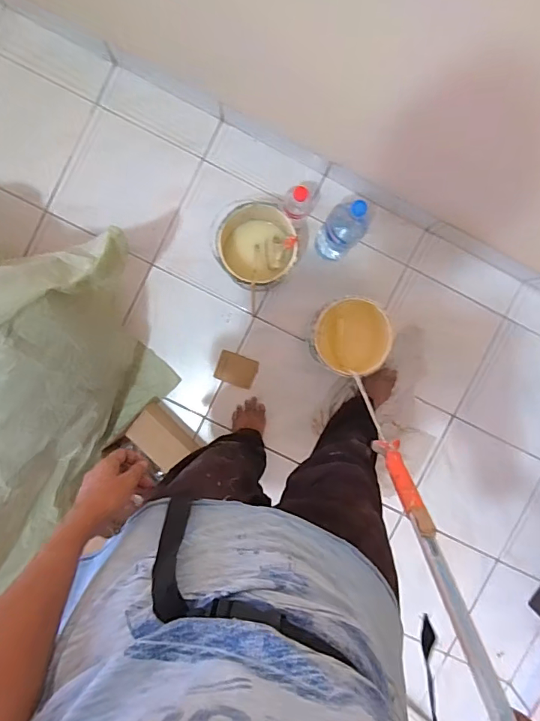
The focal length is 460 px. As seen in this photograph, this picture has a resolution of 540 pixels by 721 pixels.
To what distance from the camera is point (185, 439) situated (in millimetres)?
1291

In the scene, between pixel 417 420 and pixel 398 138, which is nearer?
pixel 398 138

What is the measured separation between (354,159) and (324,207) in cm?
14.6

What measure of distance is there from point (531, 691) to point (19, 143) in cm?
229.0

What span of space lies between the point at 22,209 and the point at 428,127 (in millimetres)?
1129

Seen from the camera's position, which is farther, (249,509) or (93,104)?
(93,104)

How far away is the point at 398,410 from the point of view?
1.34 meters

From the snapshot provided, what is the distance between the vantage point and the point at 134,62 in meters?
1.27

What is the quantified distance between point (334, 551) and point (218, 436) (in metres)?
0.80

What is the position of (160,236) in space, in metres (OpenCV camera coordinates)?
(-0.307, -0.346, 1.300)

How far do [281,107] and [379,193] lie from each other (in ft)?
1.14

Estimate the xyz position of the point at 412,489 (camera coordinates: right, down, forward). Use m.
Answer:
(0.214, 0.194, 0.699)

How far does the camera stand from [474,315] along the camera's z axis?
1.32 metres

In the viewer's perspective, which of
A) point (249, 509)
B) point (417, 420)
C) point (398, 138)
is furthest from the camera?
point (417, 420)

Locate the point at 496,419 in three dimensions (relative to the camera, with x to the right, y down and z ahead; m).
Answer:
(0.678, 0.175, 1.387)

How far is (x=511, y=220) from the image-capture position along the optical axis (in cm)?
127.7

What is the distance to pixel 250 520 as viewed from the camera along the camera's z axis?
21.62 inches

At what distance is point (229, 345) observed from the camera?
1317 mm

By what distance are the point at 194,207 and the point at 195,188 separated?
5.4cm

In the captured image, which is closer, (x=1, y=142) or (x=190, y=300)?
(x=190, y=300)

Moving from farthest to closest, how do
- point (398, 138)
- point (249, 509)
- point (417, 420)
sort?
point (417, 420) → point (398, 138) → point (249, 509)

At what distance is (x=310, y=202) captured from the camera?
51.77 inches

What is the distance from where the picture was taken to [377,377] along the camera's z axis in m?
1.30
